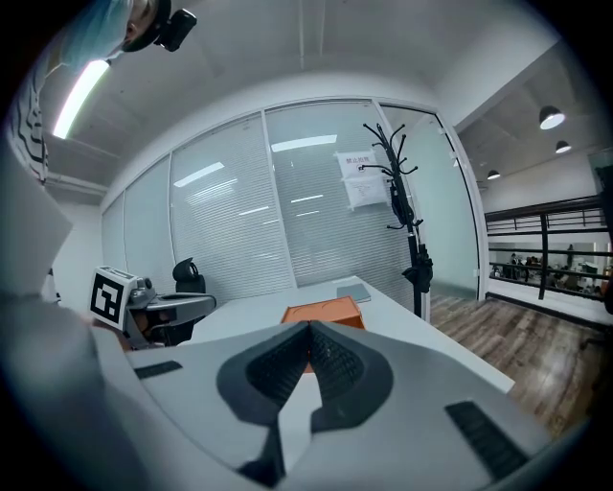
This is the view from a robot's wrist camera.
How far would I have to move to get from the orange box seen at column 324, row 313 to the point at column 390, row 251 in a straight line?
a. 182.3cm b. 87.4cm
b.
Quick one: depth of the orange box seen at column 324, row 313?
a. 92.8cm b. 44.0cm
b.
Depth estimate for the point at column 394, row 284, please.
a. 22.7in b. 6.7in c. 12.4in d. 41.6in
d.
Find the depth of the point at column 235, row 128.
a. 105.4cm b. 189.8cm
a.
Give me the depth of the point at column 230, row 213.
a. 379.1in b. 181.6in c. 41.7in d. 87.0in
c.
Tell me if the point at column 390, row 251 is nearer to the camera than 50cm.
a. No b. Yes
a.
